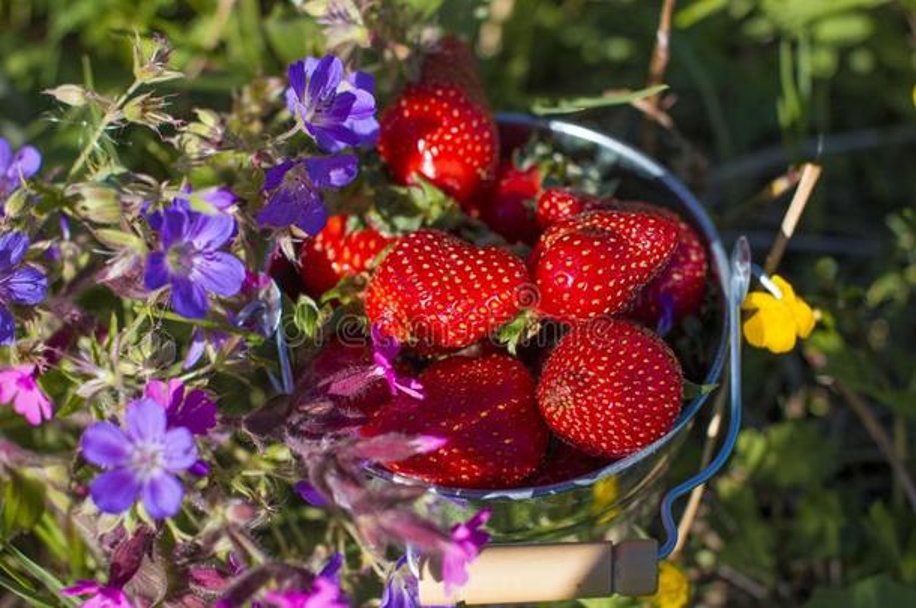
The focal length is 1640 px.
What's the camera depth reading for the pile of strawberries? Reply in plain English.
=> It's 41.4 cm away.
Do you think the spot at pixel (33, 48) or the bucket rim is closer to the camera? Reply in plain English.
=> I'd say the bucket rim.
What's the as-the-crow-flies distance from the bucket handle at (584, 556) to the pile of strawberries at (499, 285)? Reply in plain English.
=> That's roughly 7.1 cm.
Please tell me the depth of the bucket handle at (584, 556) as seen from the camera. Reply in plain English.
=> Estimated at 40.4 cm.
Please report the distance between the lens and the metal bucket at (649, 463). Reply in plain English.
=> 43.6 cm.
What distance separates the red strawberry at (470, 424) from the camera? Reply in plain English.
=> The camera is 41.4 cm from the red strawberry at (470, 424).
